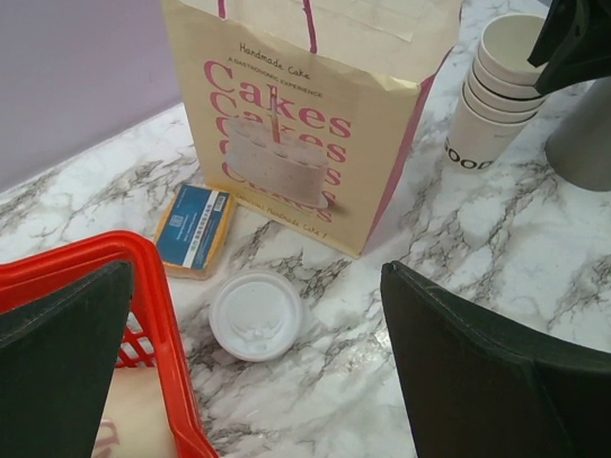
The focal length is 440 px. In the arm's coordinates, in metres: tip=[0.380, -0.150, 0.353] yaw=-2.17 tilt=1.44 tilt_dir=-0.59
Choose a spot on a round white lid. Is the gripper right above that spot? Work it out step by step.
Round white lid: pixel (256, 309)
Spot straight below the gripper: (277, 417)
Gap right in the picture: about -0.020 m
Gap up in the picture: about 0.097 m
Picture right, in the arm's axes = (cos(yaw), sin(yaw)) = (cos(-2.17), sin(-2.17)) = (-0.564, -0.826)
Picture up, in the arm's axes = (-sin(yaw), cos(yaw)) = (0.826, -0.564)
Move = gap right * picture right + gap up * picture up = -0.020 * (-0.564, -0.826) + 0.097 * (0.826, -0.564) = (0.091, -0.038) m
Target = tip + move = (0.380, -0.150) + (0.091, -0.038) = (0.471, -0.188) m
Length of the move = sqrt(0.091^2 + (-0.038)^2) = 0.099 m
Lined up (within 0.02 m)? 0.099 >= 0.02, so no
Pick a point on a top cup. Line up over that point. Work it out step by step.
Top cup: pixel (510, 36)
Spot straight below the gripper: (277, 417)
Gap right in the picture: about 0.248 m
Gap up in the picture: about 0.336 m
Picture right, in the arm's axes = (cos(yaw), sin(yaw)) = (cos(-2.17), sin(-2.17)) = (-0.564, -0.826)
Picture up, in the arm's axes = (-sin(yaw), cos(yaw)) = (0.826, -0.564)
Move = gap right * picture right + gap up * picture up = 0.248 * (-0.564, -0.826) + 0.336 * (0.826, -0.564) = (0.138, -0.394) m
Target = tip + move = (0.380, -0.150) + (0.138, -0.394) = (0.518, -0.544) m
Length of the move = sqrt(0.138^2 + (-0.394)^2) = 0.417 m
Already lined up (within 0.02 m)? 0.417 >= 0.02, so no
